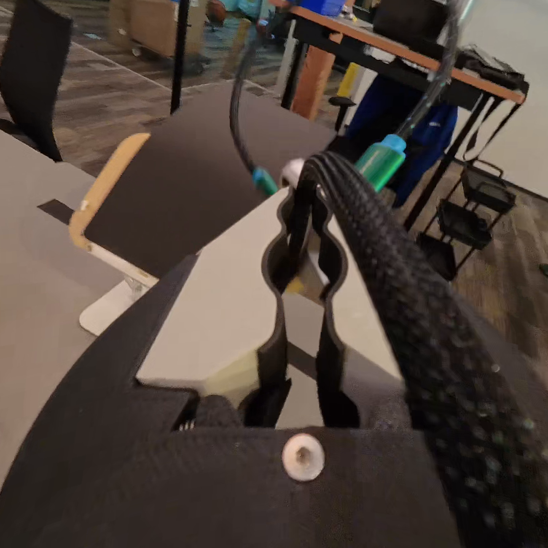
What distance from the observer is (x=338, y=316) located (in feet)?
0.255

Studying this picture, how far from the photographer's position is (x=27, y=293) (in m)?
0.713

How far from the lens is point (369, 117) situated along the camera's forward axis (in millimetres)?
2019

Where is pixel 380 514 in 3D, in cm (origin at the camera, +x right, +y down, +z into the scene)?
(1.4, 3.0, 4.8)

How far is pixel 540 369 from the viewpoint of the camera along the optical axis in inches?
74.00

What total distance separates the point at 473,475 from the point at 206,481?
0.123ft

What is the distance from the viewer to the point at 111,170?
0.612m

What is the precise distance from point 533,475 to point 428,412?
1.6 centimetres

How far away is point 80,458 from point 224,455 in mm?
23

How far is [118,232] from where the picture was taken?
23.57 inches

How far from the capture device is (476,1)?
3.025m

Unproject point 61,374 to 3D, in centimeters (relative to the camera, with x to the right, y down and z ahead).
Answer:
(-34.6, 15.5, 62.9)

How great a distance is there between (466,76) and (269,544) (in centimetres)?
165.9

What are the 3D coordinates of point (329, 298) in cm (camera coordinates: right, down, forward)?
(1.4, 0.5, 8.3)

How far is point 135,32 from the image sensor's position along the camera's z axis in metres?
3.515

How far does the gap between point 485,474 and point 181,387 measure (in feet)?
0.167

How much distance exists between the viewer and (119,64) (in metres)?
3.441
